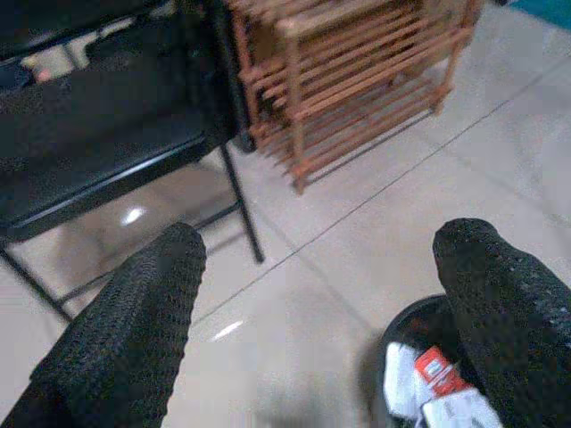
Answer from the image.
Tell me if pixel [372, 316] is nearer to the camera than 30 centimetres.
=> no
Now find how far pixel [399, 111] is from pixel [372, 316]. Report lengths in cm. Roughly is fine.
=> 58
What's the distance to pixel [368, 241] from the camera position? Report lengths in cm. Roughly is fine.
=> 87
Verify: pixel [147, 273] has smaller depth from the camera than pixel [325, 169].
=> yes
